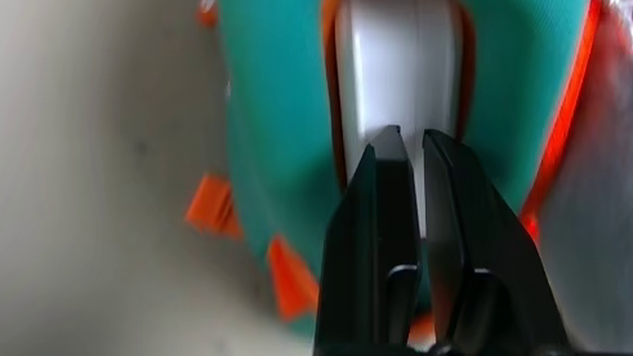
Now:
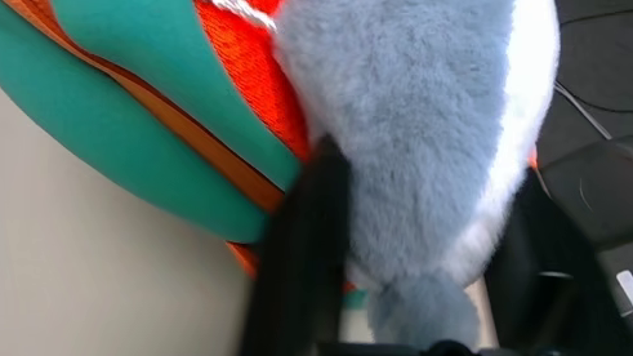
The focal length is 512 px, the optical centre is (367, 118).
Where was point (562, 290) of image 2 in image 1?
on the gripper
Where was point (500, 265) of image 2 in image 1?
on the gripper
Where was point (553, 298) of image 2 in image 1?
on the gripper
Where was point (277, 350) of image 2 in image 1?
on the gripper
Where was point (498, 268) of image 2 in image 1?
on the gripper
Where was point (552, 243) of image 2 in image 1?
on the gripper
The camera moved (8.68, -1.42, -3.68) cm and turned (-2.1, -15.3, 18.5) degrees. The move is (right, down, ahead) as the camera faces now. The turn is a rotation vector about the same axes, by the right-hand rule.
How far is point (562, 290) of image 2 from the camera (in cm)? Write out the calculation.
Same point in image 1: it moves with the camera, so can't triangulate
Estimated depth ≈ 8.0 cm
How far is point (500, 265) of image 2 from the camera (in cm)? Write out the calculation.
Same point in image 1: it moves with the camera, so can't triangulate
Estimated depth ≈ 8.9 cm
